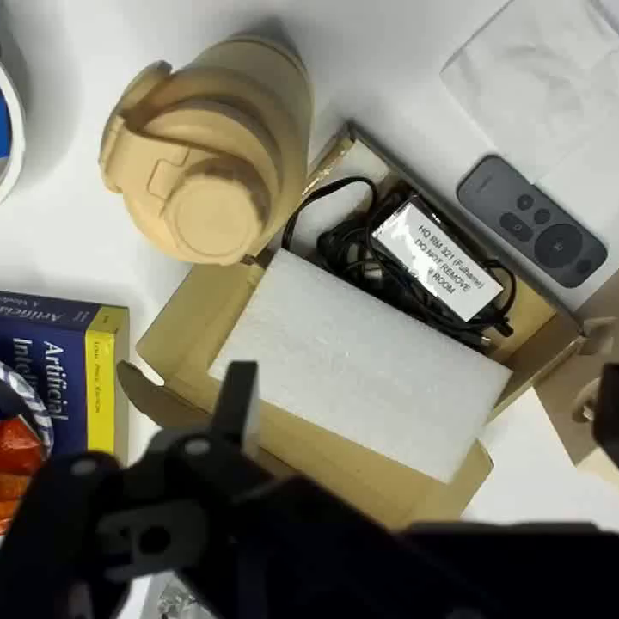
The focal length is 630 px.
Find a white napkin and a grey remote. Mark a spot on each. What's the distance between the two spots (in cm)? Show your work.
White napkin: at (540, 76), depth ≈ 46.7 cm
Grey remote: at (502, 199), depth ≈ 50.5 cm
Difference in the image plane ≈ 8.6 cm
Depth difference = 50.5 − 46.7 = 3.8 cm
Distance = √(difference in the image plane² + depth difference²) = √(8.6² + 3.8²) = 9.4 cm
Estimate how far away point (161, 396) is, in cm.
47.3
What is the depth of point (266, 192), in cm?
26.4
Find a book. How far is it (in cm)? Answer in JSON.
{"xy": [58, 338], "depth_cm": 51.0}
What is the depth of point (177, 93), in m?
0.277
